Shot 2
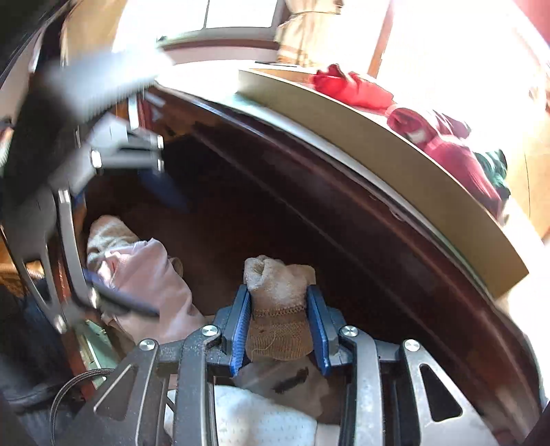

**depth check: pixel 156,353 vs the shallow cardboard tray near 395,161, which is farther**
The shallow cardboard tray near 395,161

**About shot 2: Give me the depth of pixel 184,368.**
Approx. 5.4 cm

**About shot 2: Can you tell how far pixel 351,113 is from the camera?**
Approx. 10.5 cm

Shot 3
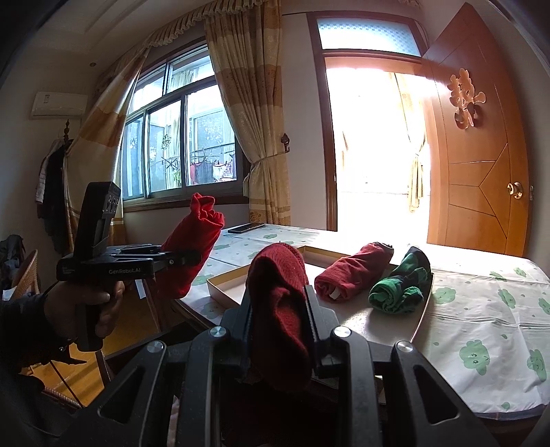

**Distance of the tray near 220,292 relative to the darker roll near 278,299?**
Approx. 22.6 cm

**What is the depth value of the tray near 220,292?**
Approx. 29.6 cm

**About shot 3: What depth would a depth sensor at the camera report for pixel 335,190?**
Approx. 125.9 cm

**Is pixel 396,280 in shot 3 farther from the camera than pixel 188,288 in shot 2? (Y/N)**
Y

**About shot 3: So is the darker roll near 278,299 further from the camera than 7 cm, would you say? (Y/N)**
Y

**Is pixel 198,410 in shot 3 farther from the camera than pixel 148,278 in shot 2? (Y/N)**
N

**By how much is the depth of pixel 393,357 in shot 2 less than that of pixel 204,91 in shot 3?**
131.9 cm

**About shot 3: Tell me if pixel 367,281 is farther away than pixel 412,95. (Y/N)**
N

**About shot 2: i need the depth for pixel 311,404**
Approx. 11.6 cm

